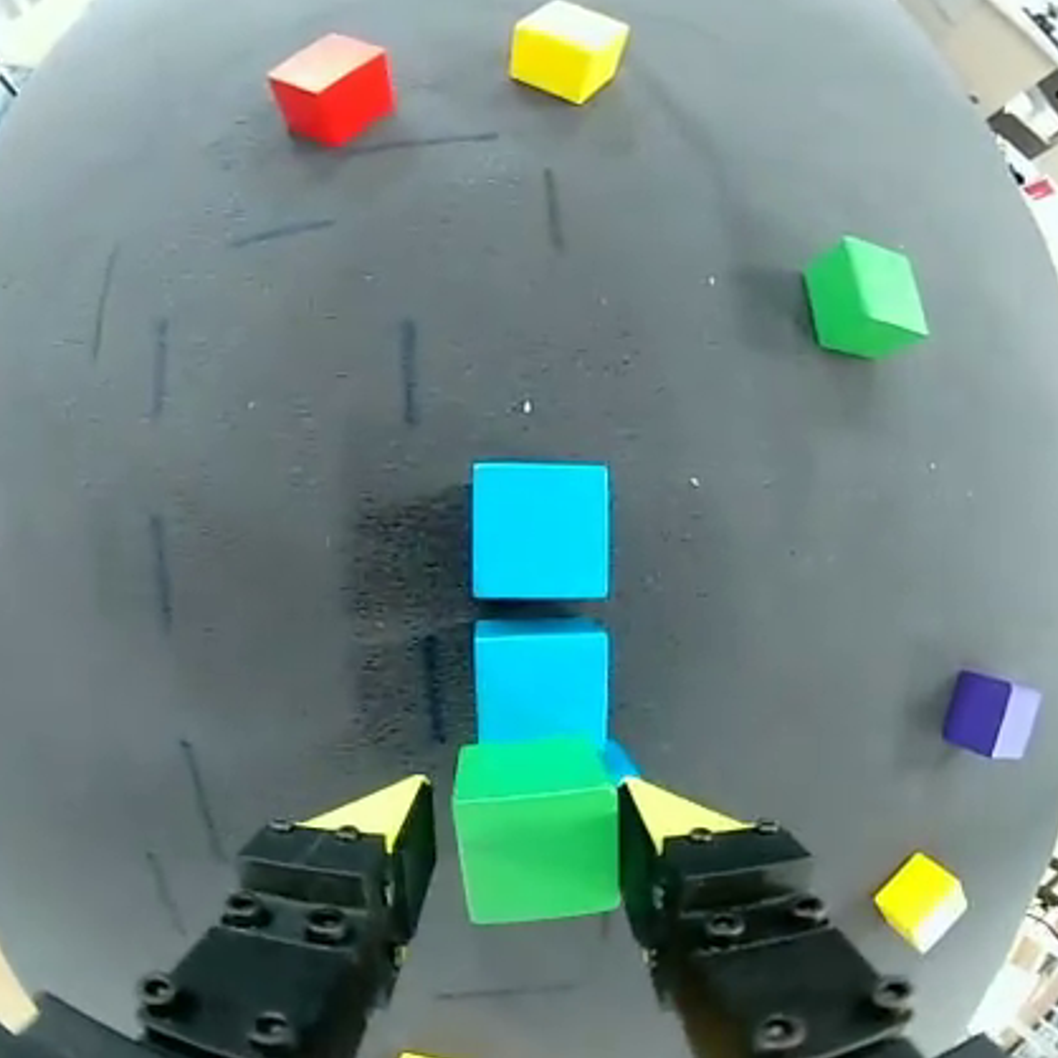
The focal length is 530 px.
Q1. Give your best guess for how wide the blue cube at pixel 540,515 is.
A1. 3.0 cm.

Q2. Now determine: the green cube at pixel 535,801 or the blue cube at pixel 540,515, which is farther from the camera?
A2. The blue cube.

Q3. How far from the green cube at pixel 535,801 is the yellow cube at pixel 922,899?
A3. 19.8 cm.

